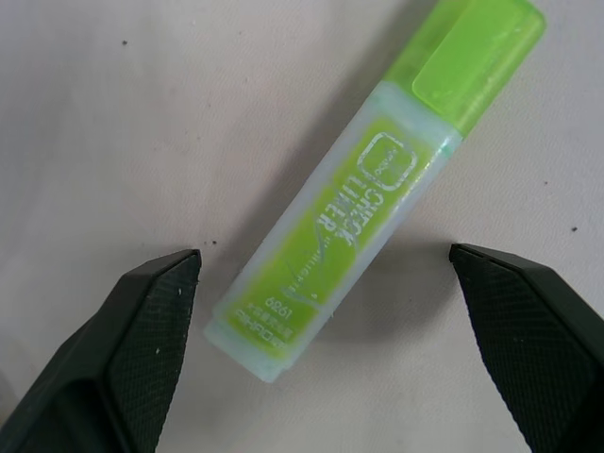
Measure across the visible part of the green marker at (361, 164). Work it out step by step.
Physical size ≈ 2.2 cm
Edges: (334, 144), (412, 203)
Size in pixels = sqrt((412 - 334)^2 + (203 - 144)^2) = 98 px
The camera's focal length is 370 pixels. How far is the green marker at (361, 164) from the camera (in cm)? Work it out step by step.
Depth = focal length * physical size / size in pixels = 370 * 2.2 / 98 = 8.3 cm
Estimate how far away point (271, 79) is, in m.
0.10
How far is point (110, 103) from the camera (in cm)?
10.1
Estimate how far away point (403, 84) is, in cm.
7.9
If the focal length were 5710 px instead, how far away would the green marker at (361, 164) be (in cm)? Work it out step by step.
Depth = focal length * physical size / size in pixels = 5710 * 2.2 / 98 = 128.2 cm
